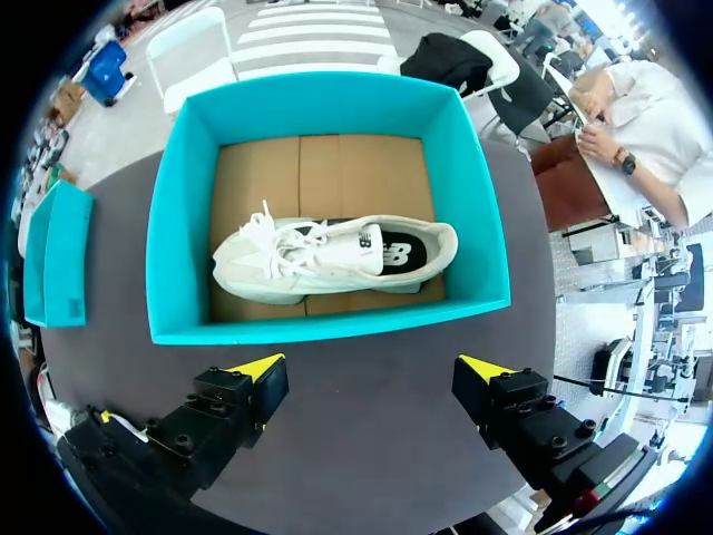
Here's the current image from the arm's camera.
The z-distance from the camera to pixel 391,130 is 34.2 centimetres.
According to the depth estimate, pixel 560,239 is 144.7 centimetres from the camera.
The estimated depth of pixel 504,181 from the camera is 41.2 centimetres.
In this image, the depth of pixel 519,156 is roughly 43.6 centimetres.
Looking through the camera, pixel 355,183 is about 33.6 centimetres away.
